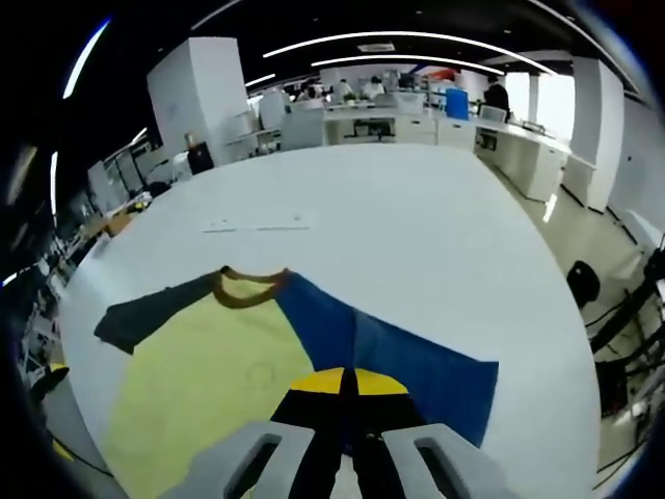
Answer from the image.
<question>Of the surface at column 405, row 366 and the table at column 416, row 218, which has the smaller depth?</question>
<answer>surface at column 405, row 366</answer>
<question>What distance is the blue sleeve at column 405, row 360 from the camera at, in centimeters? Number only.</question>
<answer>19.2</answer>
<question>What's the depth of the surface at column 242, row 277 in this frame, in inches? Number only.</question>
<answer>12.3</answer>
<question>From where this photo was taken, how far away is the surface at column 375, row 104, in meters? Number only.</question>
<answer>2.932</answer>
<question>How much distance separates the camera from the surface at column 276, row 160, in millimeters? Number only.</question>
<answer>803</answer>
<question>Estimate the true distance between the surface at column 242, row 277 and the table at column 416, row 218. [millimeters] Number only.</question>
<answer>309</answer>
